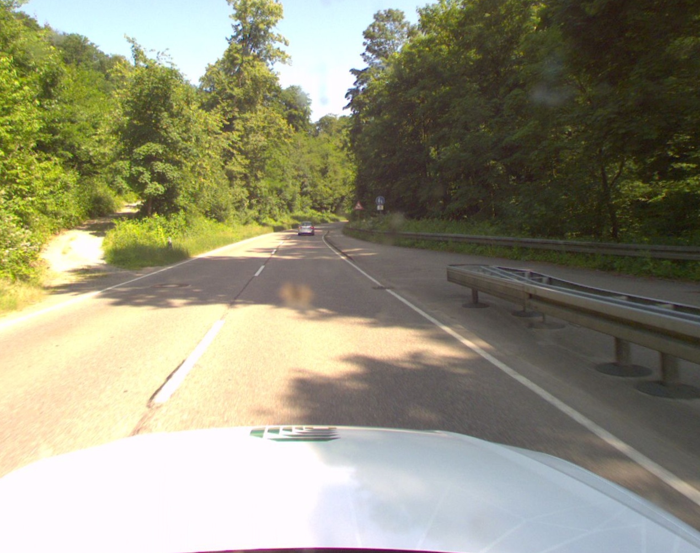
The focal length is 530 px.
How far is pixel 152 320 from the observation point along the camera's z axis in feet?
28.1

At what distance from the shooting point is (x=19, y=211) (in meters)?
16.8

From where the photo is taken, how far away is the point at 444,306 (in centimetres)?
1030

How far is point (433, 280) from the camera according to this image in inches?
567

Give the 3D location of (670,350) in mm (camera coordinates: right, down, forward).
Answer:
(2450, 545, 4580)

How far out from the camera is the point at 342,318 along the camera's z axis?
8.86 meters

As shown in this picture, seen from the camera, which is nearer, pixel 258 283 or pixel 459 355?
pixel 459 355

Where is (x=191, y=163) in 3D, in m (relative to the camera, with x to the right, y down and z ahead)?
(-10.08, -7.02, 32.27)

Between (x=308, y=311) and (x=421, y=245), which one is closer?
(x=308, y=311)

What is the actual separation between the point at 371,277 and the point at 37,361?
11.2 metres

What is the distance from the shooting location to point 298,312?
9544 millimetres

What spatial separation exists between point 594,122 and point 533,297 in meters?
9.44

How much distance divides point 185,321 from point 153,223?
1907 centimetres

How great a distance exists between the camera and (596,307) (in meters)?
5.54

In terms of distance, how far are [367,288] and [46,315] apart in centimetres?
723

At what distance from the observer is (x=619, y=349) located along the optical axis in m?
6.67

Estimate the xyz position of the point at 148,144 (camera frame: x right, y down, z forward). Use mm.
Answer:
(-10526, -6774, 26207)

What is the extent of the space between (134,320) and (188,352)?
2.73 m

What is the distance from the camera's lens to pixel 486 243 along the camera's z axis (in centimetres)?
2182

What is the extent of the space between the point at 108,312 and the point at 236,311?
2297 millimetres

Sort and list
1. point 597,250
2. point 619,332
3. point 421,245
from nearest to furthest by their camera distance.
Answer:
point 619,332, point 597,250, point 421,245

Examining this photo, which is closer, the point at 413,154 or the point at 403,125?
the point at 413,154

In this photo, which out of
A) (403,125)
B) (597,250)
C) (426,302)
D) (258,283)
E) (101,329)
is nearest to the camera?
(101,329)
